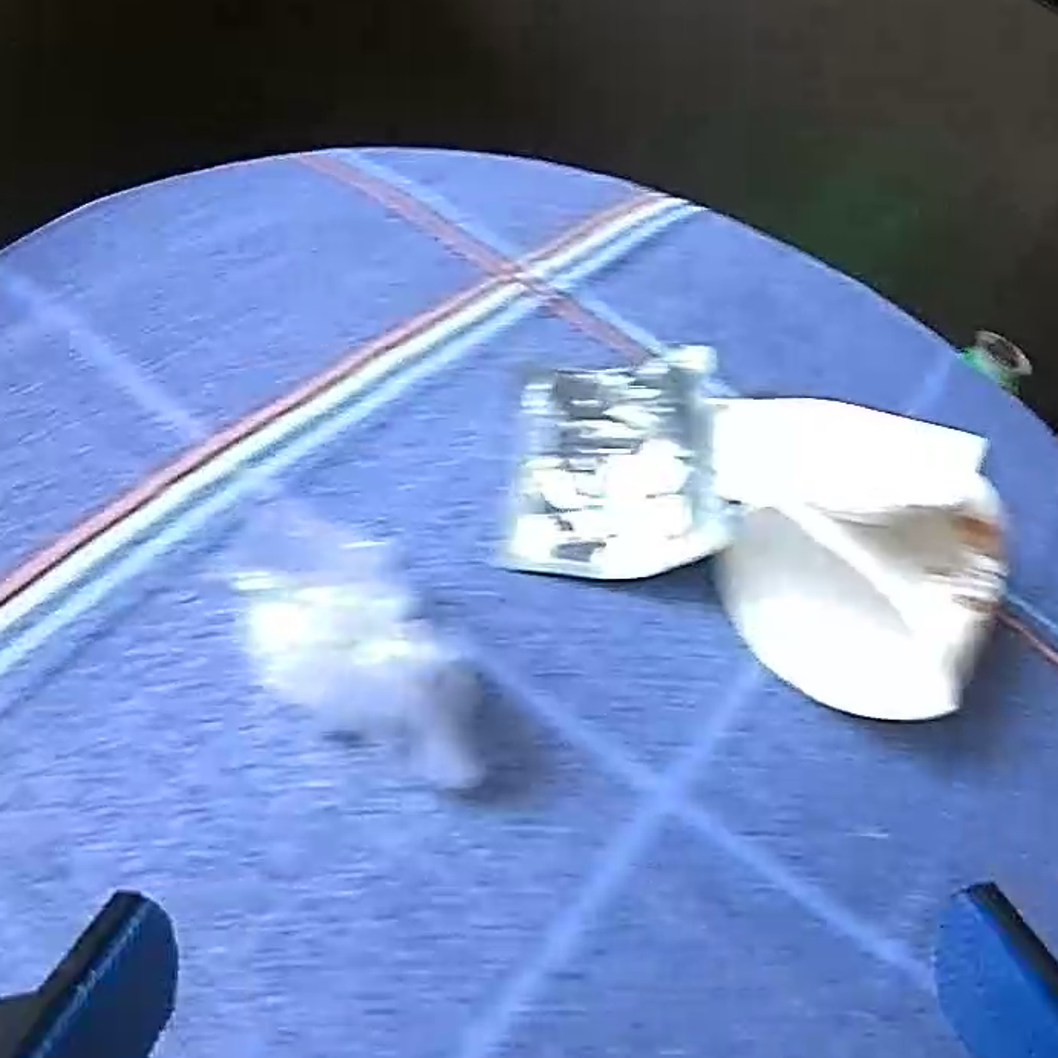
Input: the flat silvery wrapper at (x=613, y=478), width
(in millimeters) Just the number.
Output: 62
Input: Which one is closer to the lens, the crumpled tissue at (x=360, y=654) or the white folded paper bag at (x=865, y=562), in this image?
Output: crumpled tissue
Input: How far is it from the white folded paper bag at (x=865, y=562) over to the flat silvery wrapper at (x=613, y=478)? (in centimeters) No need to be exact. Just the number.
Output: 9
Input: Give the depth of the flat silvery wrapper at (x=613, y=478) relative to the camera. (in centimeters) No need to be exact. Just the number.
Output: 29
